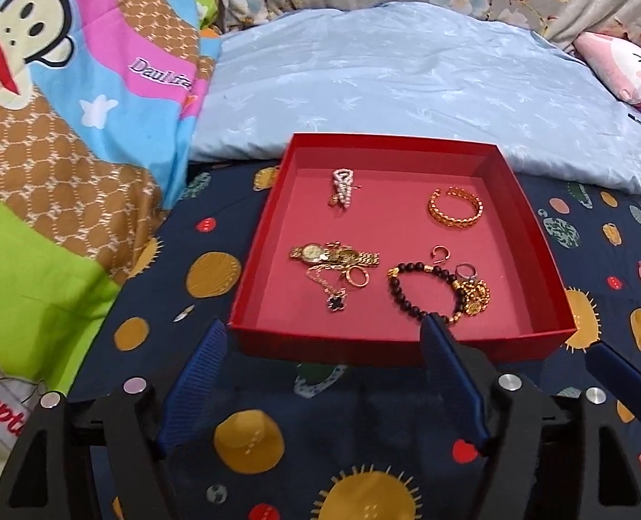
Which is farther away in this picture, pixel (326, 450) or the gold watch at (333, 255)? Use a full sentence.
Given pixel (326, 450) and the gold watch at (333, 255), the farther one from the lens is the gold watch at (333, 255).
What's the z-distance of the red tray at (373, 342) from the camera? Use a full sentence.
Along the camera's viewing axis, the red tray at (373, 342) is 0.189 m out.
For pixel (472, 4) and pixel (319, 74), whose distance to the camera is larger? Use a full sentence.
Depth comparison of pixel (472, 4) and pixel (319, 74): the farther is pixel (472, 4).
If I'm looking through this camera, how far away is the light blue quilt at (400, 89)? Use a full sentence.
The range from the camera to the light blue quilt at (400, 89) is 0.445 m.
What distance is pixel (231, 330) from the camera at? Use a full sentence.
Looking through the camera, pixel (231, 330) is about 0.199 m away.
